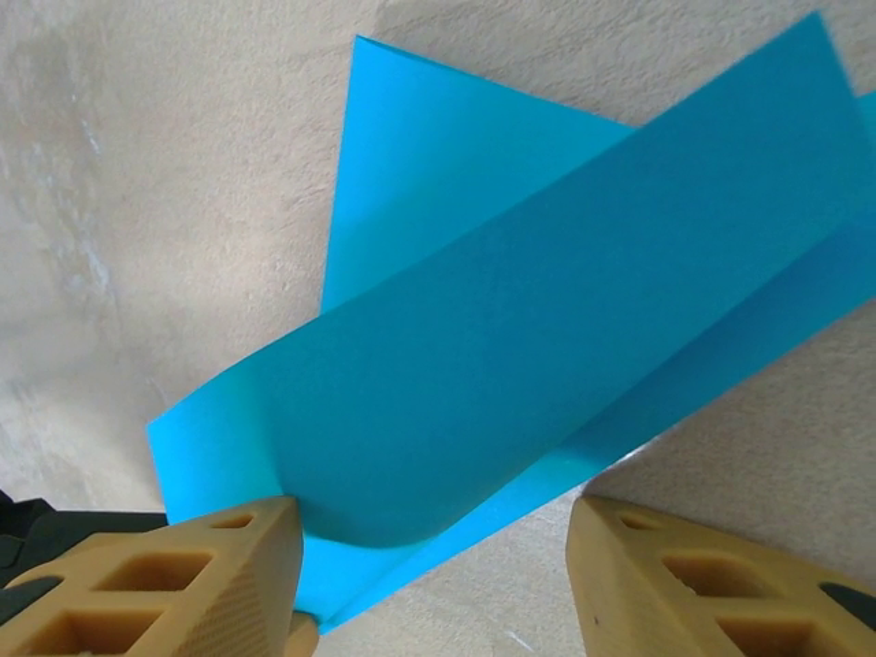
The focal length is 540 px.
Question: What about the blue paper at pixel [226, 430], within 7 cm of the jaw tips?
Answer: yes

